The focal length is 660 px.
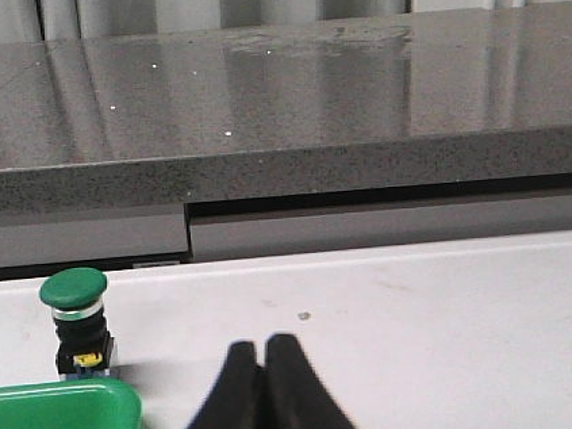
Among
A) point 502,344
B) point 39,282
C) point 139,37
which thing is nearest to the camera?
point 502,344

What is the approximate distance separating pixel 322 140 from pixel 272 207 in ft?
0.239

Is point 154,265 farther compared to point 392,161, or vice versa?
point 154,265

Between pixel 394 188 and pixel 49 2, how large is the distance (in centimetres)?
76.7

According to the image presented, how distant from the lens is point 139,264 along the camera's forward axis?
0.562 metres

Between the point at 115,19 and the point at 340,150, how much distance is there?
72.9 centimetres

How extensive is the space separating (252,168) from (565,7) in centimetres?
80.6

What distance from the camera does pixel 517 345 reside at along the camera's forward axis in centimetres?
44.4

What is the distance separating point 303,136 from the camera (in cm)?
54.6

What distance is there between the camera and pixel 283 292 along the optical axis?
51.3 centimetres

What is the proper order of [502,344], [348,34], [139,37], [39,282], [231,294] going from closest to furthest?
[502,344] → [231,294] → [39,282] → [348,34] → [139,37]

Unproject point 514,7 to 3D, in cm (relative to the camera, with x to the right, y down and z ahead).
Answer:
(38.1, -34.6, 113.5)

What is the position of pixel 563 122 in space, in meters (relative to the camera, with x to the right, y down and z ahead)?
(0.219, -0.073, 0.540)

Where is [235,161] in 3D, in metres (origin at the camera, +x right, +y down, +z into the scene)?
(-0.039, -0.041, 0.516)

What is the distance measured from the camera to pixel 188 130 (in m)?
0.576

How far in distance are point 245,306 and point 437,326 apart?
0.139 metres

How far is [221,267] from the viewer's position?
55.4 centimetres

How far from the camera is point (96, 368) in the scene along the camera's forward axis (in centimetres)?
39.0

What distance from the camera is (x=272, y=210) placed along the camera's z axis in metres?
0.560

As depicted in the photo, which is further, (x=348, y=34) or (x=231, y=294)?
(x=348, y=34)

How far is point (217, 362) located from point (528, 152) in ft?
0.968

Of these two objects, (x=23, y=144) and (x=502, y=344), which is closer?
(x=502, y=344)

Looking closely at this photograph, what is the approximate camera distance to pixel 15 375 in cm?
43.6
